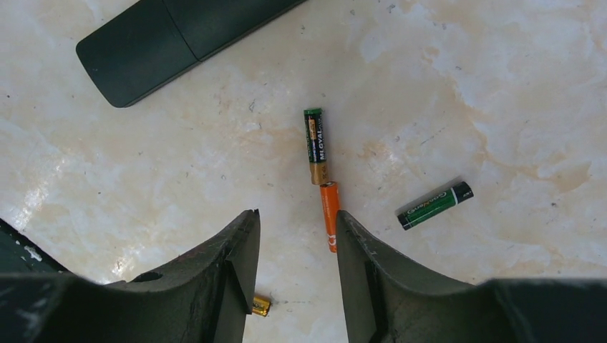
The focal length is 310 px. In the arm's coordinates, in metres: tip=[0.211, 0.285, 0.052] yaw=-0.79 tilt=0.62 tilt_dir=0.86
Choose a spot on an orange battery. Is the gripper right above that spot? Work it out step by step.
Orange battery: at (329, 192)
Spot straight below the gripper: (300, 192)
Error right in the picture ≈ 0.018 m
Error up in the picture ≈ 0.002 m
Picture right, in the arm's axes = (cos(yaw), sin(yaw)) = (cos(-0.79), sin(-0.79)) = (0.704, -0.710)
Picture up, in the arm's axes = (-sin(yaw), cos(yaw)) = (0.710, 0.704)
Move = error right × picture right + error up × picture up = 0.018 × (0.704, -0.710) + 0.002 × (0.710, 0.704) = (0.014, -0.011) m
Goal = tip + move = (0.211, 0.285) + (0.014, -0.011) = (0.225, 0.274) m
Length of the move = √(0.014² + (-0.011)²) = 0.018 m
Lined up (within 0.02 m)? 0.018 < 0.02, so yes
